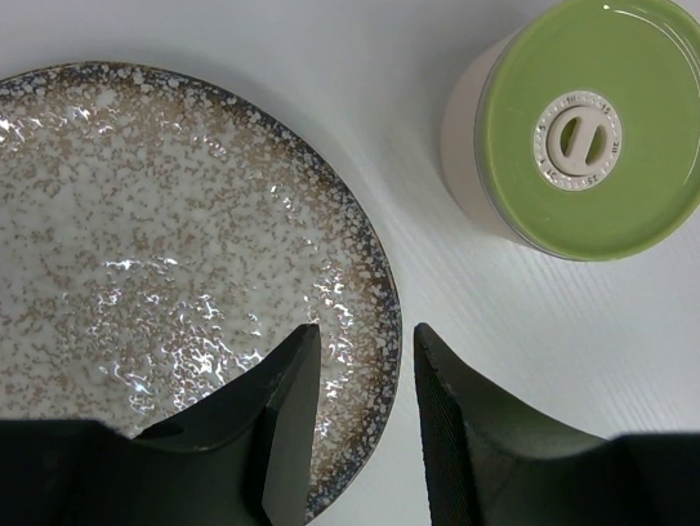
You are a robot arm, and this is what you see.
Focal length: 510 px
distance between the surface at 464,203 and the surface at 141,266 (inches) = 6.8
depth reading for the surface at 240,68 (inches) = 10.1
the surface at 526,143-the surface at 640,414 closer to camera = surface at 526,143
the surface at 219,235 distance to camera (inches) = 10.3
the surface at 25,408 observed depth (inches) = 10.4
